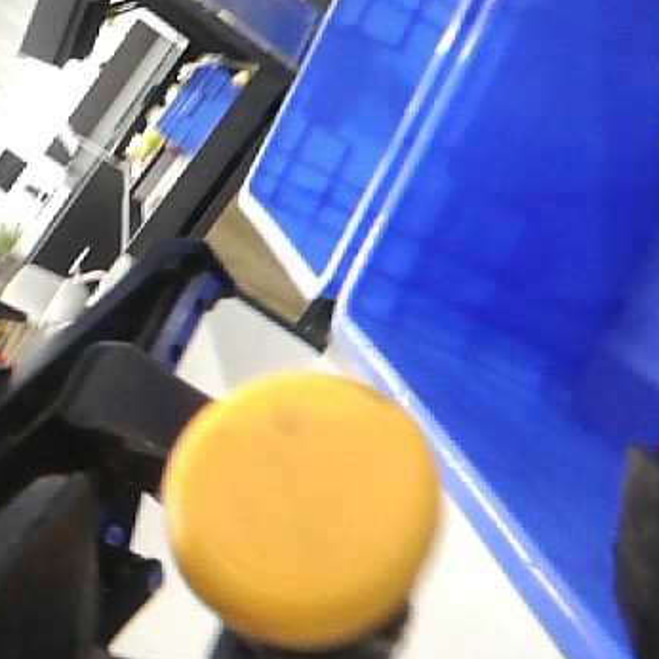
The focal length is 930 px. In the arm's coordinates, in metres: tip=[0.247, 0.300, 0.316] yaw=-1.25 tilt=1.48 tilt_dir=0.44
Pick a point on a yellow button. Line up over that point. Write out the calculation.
Yellow button: pixel (301, 480)
Spot straight below the gripper: (355, 532)
Offset right in the picture ≈ -0.002 m
Offset up in the picture ≈ 0.007 m
Picture right, in the arm's axes = (cos(yaw), sin(yaw)) = (cos(-1.25), sin(-1.25)) = (0.315, -0.949)
Picture up, in the arm's axes = (-sin(yaw), cos(yaw)) = (0.949, 0.315)
Move = offset right × picture right + offset up × picture up = -0.002 × (0.315, -0.949) + 0.007 × (0.949, 0.315) = (0.006, 0.004) m
New position = tip + move = (0.247, 0.300) + (0.006, 0.004) = (0.253, 0.304) m
Length of the move = √(0.006² + 0.004²) = 0.007 m
Lined up already (within 0.02 m)? 0.007 < 0.02, so yes
